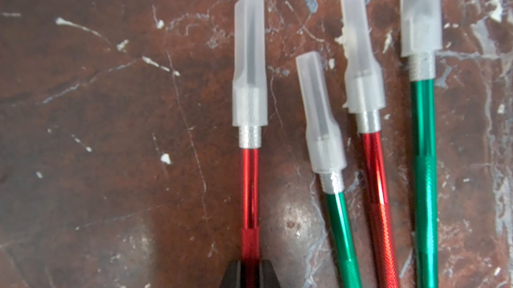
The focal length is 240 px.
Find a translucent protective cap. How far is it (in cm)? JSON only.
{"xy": [324, 136], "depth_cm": 8.3}
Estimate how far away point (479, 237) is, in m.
0.11
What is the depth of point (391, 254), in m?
0.10
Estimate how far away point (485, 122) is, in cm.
10.3
